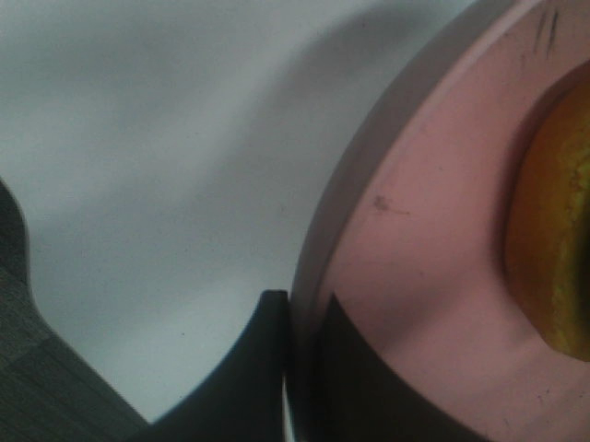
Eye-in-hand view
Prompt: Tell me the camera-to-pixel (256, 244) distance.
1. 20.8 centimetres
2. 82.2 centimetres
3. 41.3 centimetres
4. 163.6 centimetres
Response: 1

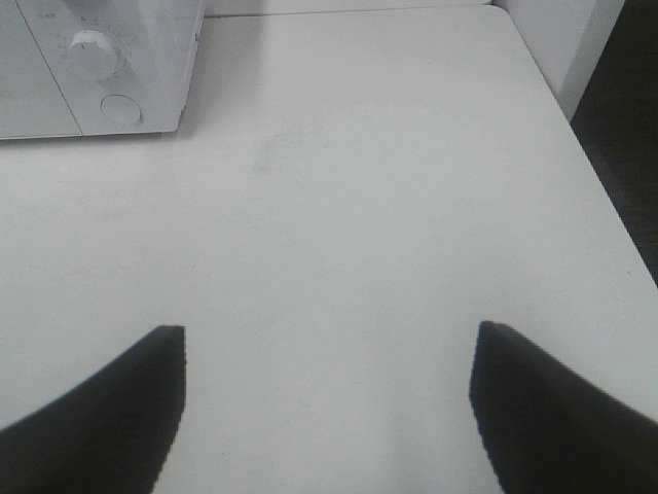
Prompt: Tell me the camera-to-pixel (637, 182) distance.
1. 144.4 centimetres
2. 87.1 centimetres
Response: 1

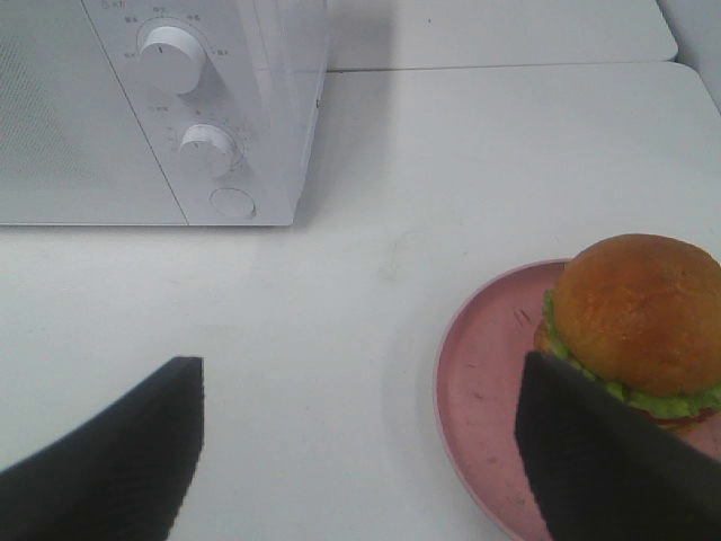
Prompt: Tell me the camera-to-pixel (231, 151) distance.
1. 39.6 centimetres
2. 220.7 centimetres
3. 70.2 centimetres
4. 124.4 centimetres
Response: 1

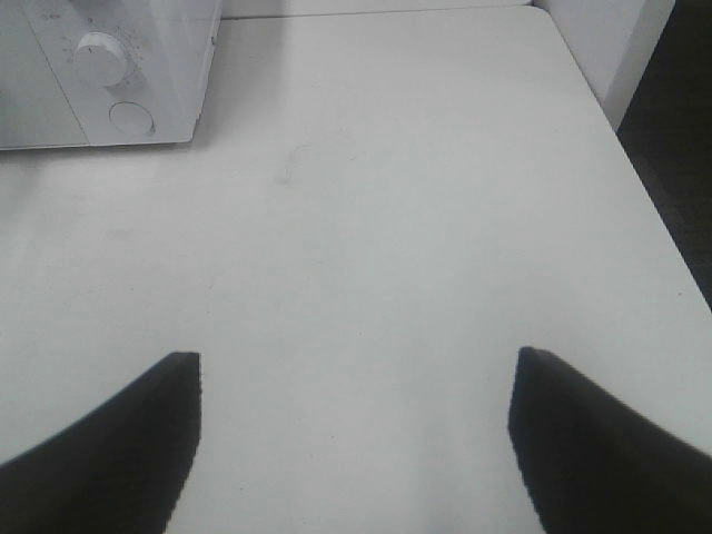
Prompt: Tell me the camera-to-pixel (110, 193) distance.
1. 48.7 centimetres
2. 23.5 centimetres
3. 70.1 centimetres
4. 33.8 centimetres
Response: 1

